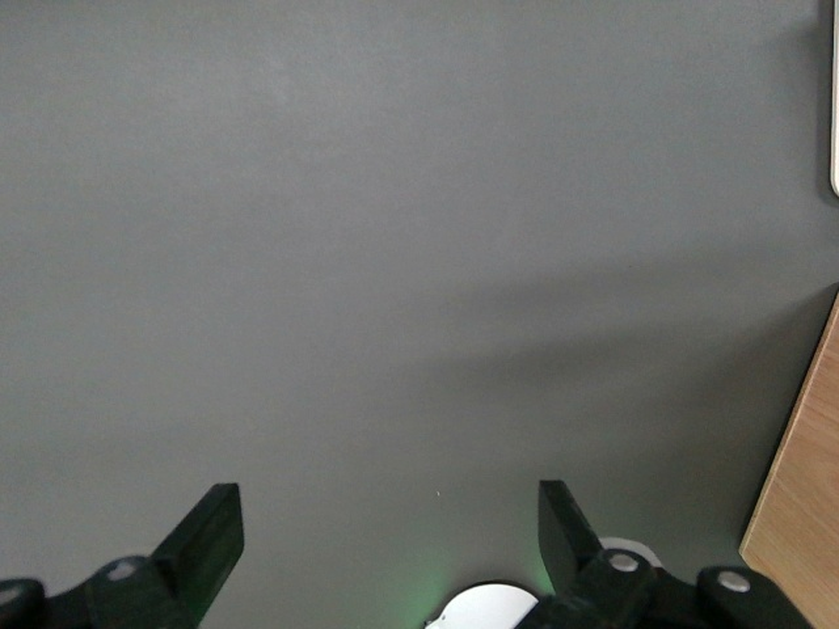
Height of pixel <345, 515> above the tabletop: 0.0 inches.
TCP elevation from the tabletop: 15.2 inches.
